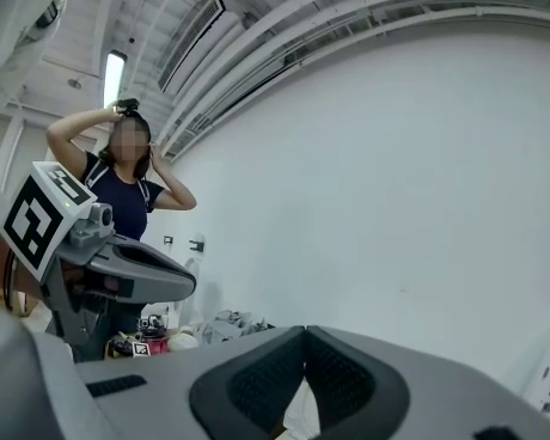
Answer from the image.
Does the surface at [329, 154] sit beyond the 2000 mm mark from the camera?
no
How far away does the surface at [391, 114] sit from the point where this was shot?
711 mm
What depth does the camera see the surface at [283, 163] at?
1164 mm
